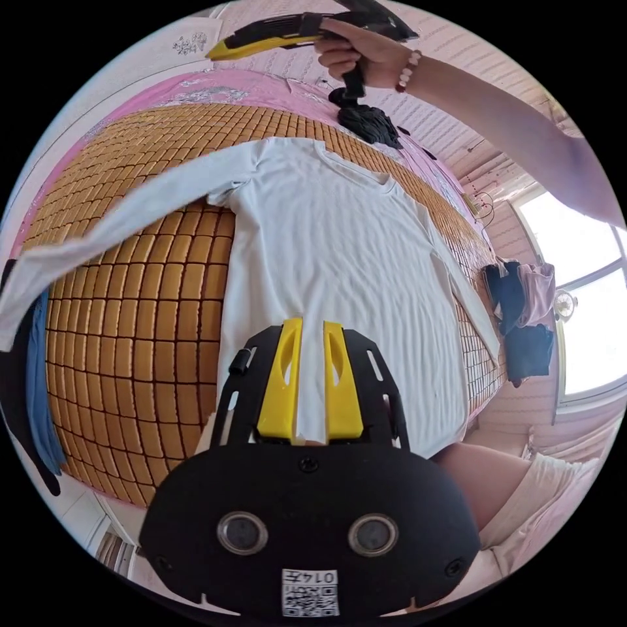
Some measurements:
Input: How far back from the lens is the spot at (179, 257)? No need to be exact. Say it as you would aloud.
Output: Nineteen centimetres.
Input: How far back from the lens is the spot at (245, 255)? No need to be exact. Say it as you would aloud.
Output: Twenty-two centimetres.
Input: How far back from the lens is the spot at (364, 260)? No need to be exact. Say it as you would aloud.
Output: Thirty-one centimetres.
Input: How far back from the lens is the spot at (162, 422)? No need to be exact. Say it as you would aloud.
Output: Fifteen centimetres.
